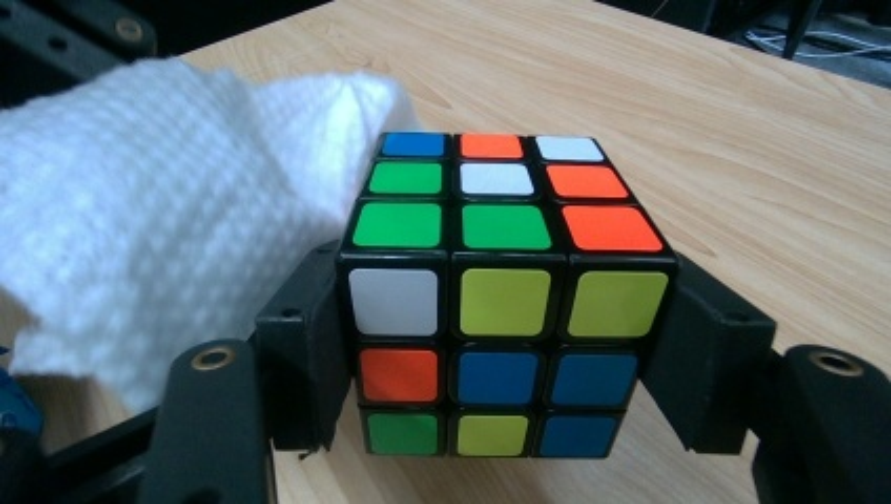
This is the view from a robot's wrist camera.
If a loop walks image rows from top to bottom, which of the white wipe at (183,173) or the scrambled puzzle cube at (509,261) does it hit first?
Answer: the white wipe
Which direction would be a mistaken instruction for sliding from the scrambled puzzle cube at (509,261) over to the white wipe in this image, right or left?
Answer: right
If the white wipe got shoved toward the scrambled puzzle cube at (509,261), would it move to the right from the camera's view?
Answer: yes
In OpenGL-style texture coordinates with v = 0 at the bottom of the image, which has the greater v, the white wipe or the scrambled puzzle cube at (509,261)?
Answer: the white wipe
